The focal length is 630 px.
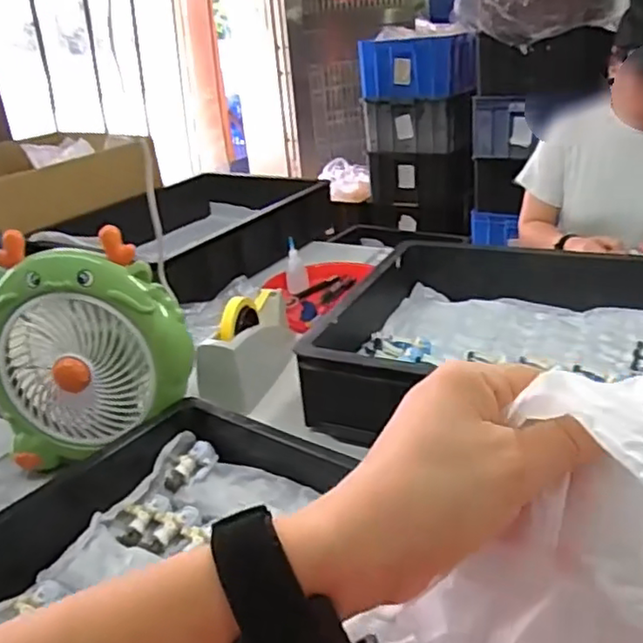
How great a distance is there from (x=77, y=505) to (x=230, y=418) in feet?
0.553

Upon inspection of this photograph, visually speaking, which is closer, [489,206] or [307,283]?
[307,283]

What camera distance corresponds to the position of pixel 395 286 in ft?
3.425

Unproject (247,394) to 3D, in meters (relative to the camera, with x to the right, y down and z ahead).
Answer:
(-0.098, 0.096, 0.836)

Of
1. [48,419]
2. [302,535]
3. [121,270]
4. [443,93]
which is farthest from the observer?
[443,93]

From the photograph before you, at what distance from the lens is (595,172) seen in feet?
4.107

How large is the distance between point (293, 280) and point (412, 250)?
0.867 feet

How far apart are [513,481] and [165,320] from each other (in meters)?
0.535

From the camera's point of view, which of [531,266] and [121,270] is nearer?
[121,270]

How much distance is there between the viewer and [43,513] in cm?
58.8

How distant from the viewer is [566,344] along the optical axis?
0.856m

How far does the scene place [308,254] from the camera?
4.399 feet

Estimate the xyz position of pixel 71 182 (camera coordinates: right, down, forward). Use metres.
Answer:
(-0.568, -0.316, 1.440)

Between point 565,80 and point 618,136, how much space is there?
3.692 feet

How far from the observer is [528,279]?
1015mm

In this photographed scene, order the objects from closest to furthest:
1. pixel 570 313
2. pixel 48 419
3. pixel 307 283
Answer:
1. pixel 48 419
2. pixel 570 313
3. pixel 307 283

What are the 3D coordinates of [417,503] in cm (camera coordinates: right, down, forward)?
(2.9, 5.5, 19.1)

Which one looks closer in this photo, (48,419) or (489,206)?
(48,419)

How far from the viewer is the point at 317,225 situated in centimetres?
149.5

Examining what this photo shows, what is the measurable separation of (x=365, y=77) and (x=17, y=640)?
2701mm

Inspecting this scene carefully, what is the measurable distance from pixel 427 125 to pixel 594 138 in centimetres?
138.8

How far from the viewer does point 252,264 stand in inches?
51.19

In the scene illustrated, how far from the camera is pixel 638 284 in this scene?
0.945 metres
